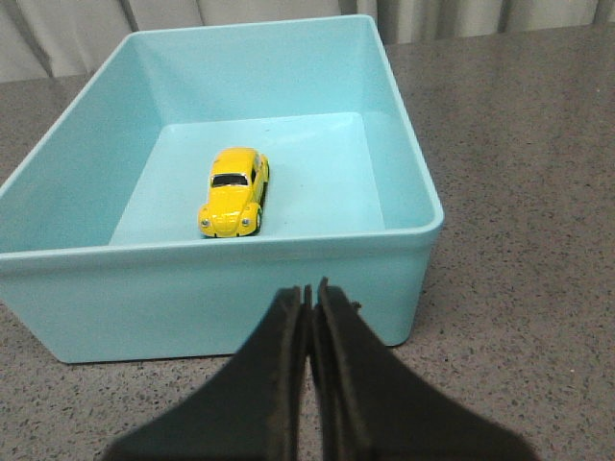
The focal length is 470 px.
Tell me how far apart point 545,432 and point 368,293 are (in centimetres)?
11.3

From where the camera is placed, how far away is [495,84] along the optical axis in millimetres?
555

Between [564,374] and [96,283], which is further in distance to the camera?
[564,374]

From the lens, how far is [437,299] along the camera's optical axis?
31.3 centimetres

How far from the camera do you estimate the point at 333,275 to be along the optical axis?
23.7cm

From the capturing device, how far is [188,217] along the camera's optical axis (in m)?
0.397

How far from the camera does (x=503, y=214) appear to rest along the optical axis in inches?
14.67

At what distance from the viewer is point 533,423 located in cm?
24.6

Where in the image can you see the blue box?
[404, 155]

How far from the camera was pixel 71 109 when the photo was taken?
34.3cm

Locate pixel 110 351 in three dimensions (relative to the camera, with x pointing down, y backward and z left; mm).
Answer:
(85, -283, 118)

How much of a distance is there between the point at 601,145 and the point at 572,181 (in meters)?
0.070

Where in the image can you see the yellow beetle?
(233, 192)

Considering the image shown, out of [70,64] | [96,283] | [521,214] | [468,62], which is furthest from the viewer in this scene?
[70,64]

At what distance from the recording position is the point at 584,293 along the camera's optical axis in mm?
307

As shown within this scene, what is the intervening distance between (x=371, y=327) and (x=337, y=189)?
0.165 meters

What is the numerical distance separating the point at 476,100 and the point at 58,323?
458 millimetres

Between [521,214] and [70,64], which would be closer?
[521,214]

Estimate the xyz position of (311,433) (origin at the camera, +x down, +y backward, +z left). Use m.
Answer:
(0.120, -0.254, -0.002)
